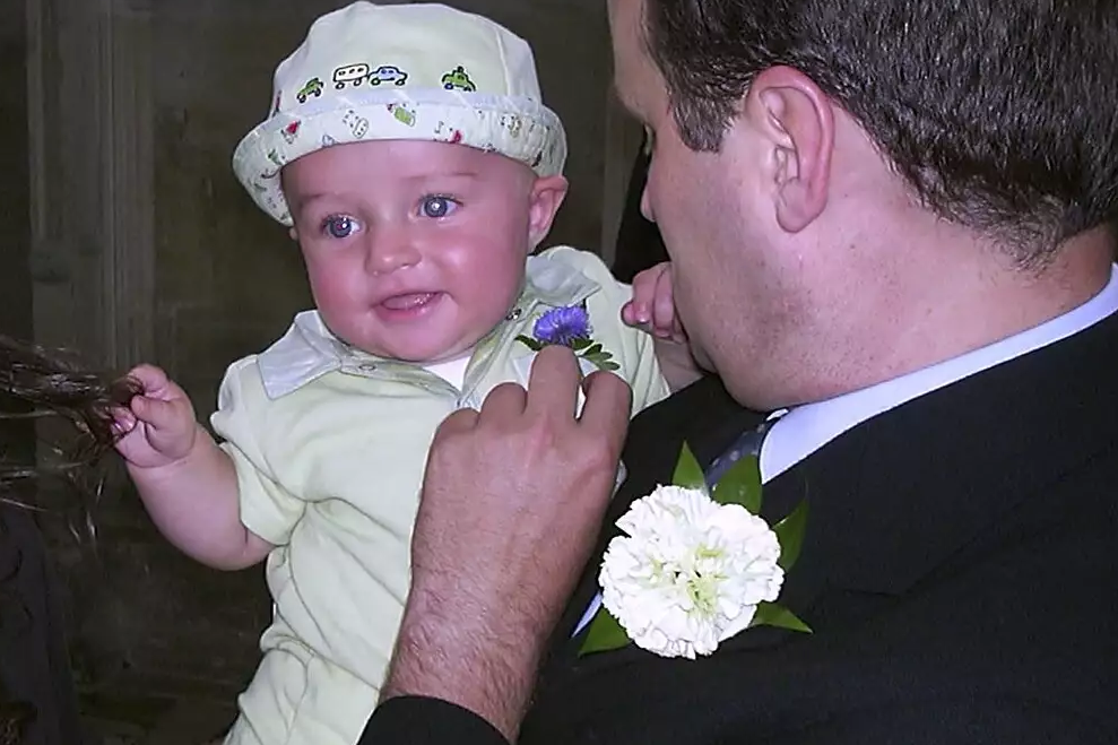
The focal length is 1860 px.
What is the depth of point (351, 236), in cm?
101.2
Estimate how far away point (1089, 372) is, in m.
0.720
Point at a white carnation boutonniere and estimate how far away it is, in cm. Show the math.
Location: (694, 565)
Opposite edges: (581, 651), (805, 503)
Size in pixels = √((805 - 581)² + (651 - 503)²) = 268 px
Actual size ≈ 10.7 cm
Depth = focal length × actual size / size in pixels = 1860 × 10.7 / 268 = 74.3 cm
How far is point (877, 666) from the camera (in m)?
0.669
